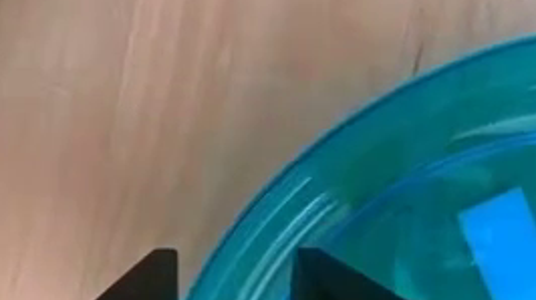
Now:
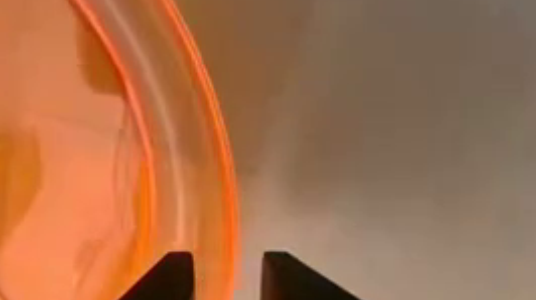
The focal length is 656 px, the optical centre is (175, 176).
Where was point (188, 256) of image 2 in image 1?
on the gripper
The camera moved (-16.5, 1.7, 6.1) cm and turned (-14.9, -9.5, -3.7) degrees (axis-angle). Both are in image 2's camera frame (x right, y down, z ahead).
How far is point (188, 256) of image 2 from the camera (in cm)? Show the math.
Same point in image 1: it moves with the camera, so can't triangulate
Estimated depth ≈ 10.2 cm
